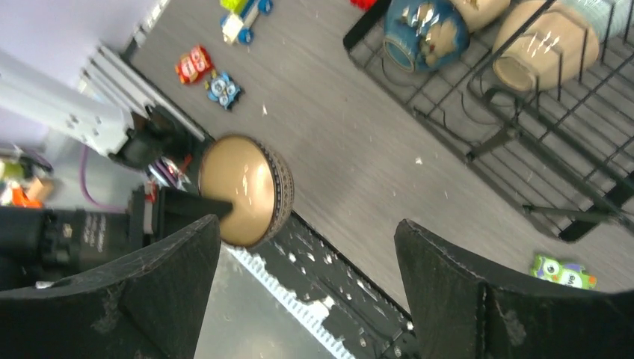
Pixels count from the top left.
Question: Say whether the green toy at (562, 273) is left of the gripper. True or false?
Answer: false

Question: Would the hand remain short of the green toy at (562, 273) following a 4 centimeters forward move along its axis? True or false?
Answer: true

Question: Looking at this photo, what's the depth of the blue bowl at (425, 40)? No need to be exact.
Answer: The distance from the camera to the blue bowl comes out to 40 centimeters.

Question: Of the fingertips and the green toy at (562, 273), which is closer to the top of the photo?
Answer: The fingertips are closer to the top edge than the green toy at (562, 273).

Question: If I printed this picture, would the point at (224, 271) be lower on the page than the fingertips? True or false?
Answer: True.

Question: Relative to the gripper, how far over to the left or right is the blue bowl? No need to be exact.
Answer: The sideways correction needed to align the end effector with the blue bowl is 14 centimeters right.

